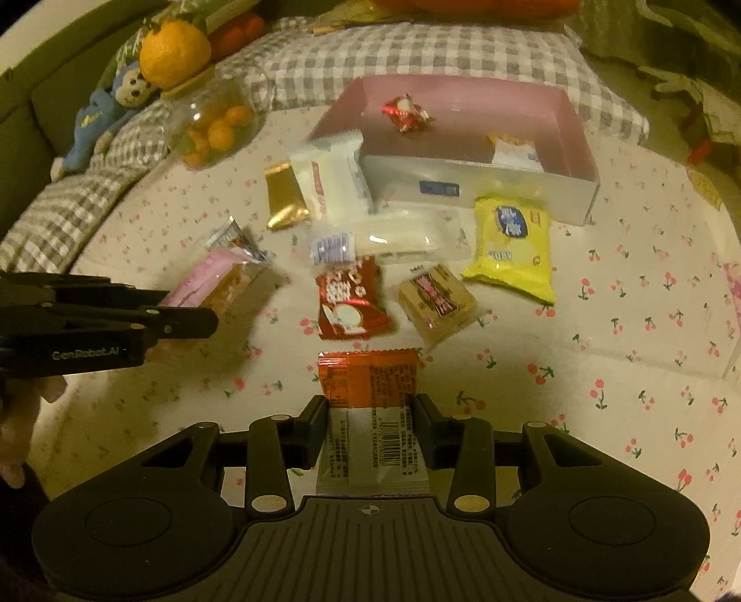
Question: If a robot used the red packet seen at (351, 312)'s position as its estimate of where the yellow packet seen at (513, 247) is, which way would that estimate be off in the image, left or right?
Answer: left

Question: If you stood beside the camera facing the same way as the lens, which side is the yellow packet seen at (513, 247) on, right or left?
Answer: right

Question: A gripper starting at the camera moves straight at a fixed speed. Which of the orange packet seen at (361, 379) or the yellow packet seen at (513, 247) takes more time to reach?
Answer: the yellow packet

